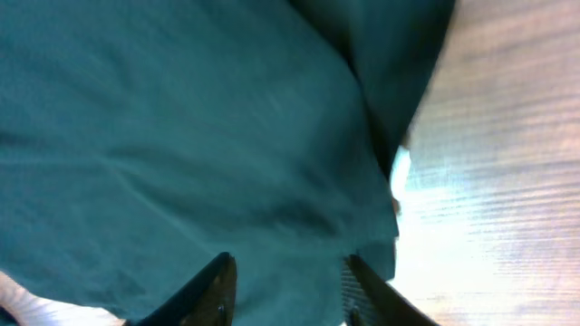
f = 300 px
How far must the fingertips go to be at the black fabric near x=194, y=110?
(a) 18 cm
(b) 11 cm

b

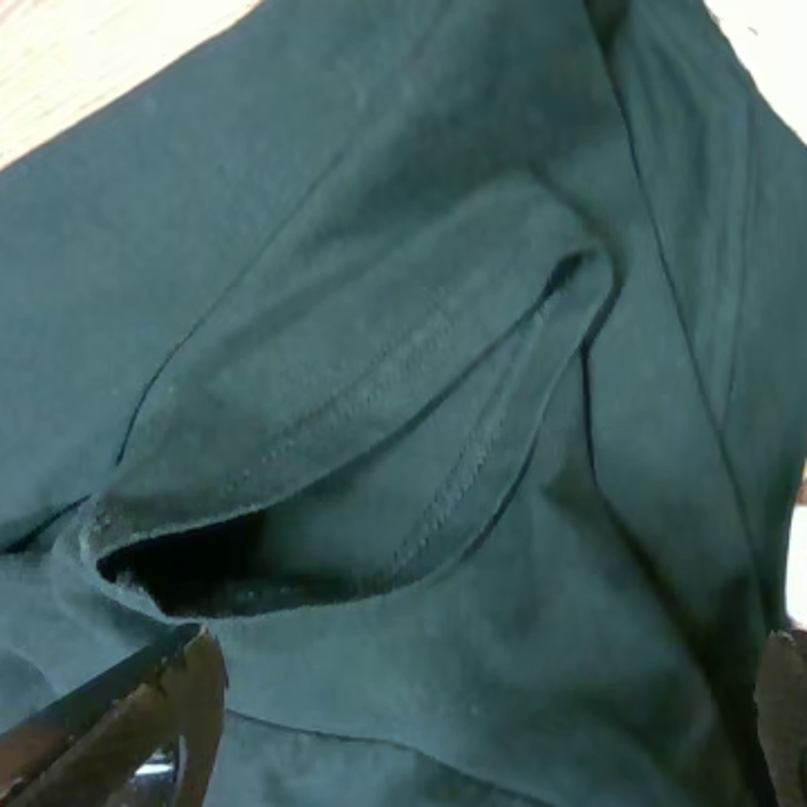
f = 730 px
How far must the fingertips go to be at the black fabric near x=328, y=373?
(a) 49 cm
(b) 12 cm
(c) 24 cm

b

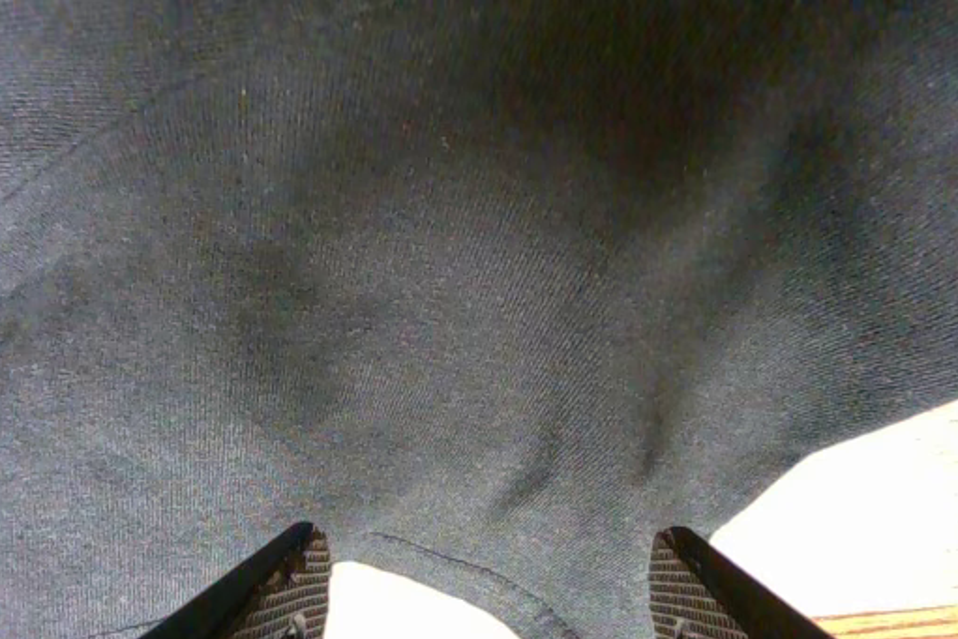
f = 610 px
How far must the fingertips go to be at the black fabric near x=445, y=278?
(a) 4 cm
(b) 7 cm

a

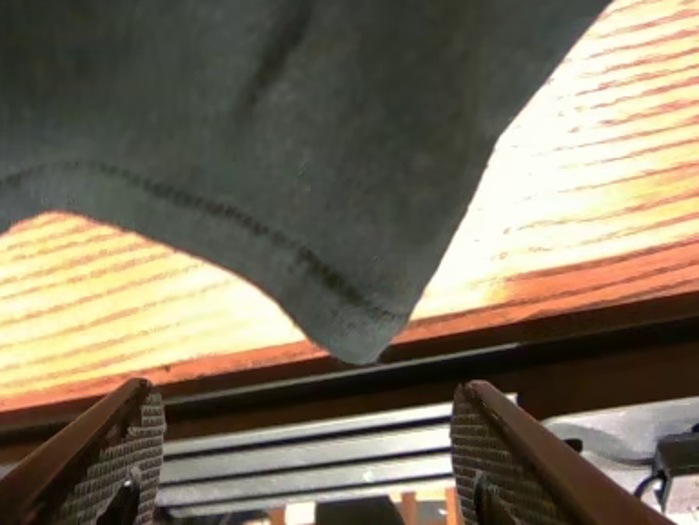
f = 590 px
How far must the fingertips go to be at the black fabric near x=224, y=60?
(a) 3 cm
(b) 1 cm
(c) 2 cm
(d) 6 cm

d

